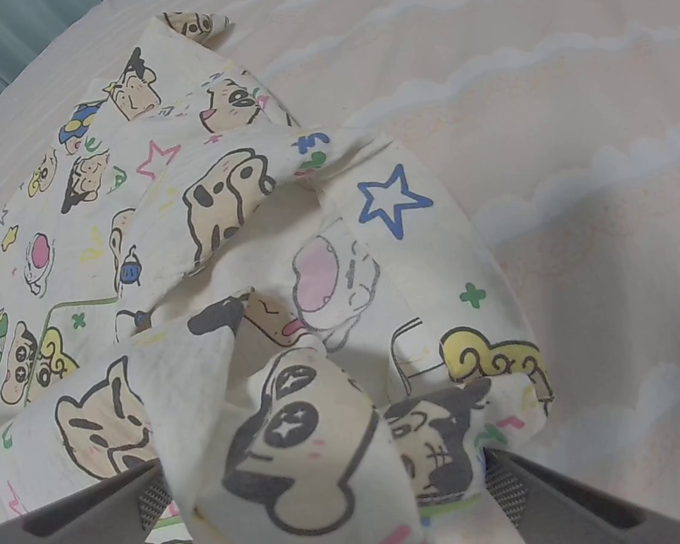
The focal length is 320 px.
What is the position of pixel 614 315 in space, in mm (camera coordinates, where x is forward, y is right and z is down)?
(85, 90, 12)

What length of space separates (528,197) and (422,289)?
5.5 cm

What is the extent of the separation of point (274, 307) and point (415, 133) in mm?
92

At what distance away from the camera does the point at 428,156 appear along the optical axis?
12.3 centimetres

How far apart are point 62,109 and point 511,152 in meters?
0.456

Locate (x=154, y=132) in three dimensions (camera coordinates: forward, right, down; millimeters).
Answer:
(151, -100, -78)

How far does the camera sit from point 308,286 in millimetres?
114

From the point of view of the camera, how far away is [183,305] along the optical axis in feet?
0.384

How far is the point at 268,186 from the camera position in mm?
102

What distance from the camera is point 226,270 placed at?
11.8 cm

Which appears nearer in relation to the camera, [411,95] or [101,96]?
[411,95]

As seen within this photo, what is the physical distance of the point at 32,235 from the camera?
17.9 cm

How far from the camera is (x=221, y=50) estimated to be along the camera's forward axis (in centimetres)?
20.2

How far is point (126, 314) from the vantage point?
11.6 centimetres

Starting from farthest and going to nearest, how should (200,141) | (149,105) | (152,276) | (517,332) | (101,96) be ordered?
(101,96) > (149,105) > (200,141) > (152,276) > (517,332)

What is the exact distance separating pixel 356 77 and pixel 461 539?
194 mm

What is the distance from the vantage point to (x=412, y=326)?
3.87 inches

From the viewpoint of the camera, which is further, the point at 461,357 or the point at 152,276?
the point at 152,276

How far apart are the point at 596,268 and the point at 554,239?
0.017 metres

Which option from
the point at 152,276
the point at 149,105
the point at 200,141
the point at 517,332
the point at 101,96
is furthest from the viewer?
the point at 101,96

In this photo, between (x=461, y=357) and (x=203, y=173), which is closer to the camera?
(x=461, y=357)

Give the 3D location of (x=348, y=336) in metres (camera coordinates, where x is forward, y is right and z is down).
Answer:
(0.103, 0.003, 0.021)
